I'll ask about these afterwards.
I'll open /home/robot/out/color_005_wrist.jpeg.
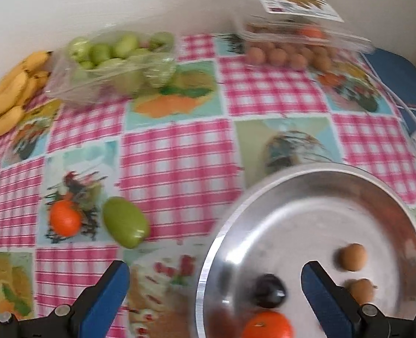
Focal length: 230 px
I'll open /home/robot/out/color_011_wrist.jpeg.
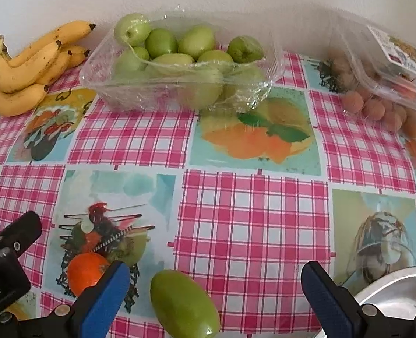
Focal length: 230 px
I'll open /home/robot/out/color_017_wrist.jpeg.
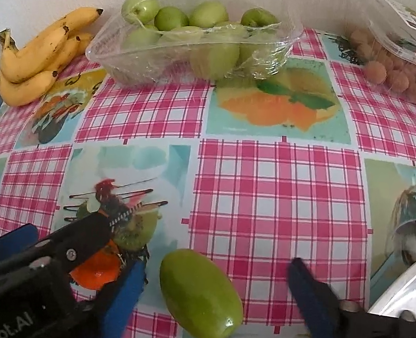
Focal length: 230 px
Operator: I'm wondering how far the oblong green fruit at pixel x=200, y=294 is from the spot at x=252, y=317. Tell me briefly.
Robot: They're about 1.8 inches apart.
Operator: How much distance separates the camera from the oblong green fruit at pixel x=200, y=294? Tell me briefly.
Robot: About 3.8 inches from the camera.
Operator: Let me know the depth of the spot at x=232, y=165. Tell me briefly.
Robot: About 6.2 inches.
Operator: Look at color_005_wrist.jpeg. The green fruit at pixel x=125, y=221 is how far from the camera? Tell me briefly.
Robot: Estimated at 7.0 inches.
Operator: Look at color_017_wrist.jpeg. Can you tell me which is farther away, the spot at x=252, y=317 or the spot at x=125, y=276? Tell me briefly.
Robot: My answer is the spot at x=252, y=317.
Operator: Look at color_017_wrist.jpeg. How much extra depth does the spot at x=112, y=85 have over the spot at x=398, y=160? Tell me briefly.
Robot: 3.4 inches farther.
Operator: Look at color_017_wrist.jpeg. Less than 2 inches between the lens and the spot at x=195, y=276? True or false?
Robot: False
